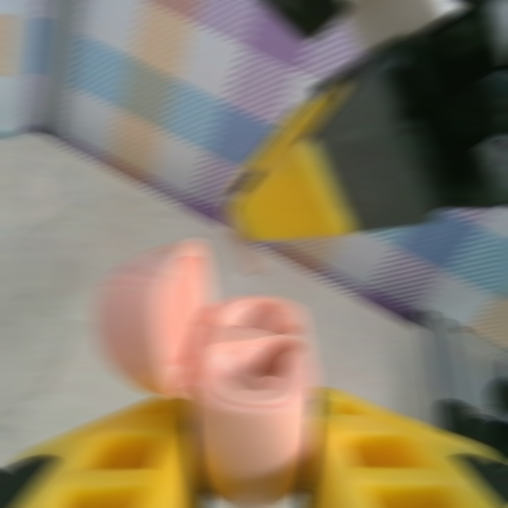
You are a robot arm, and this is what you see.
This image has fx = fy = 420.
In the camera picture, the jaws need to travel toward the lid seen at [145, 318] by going up.
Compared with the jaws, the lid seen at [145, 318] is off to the left.
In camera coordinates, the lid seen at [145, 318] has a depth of 6.3 cm.
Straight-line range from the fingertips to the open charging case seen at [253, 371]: 2.0 cm.
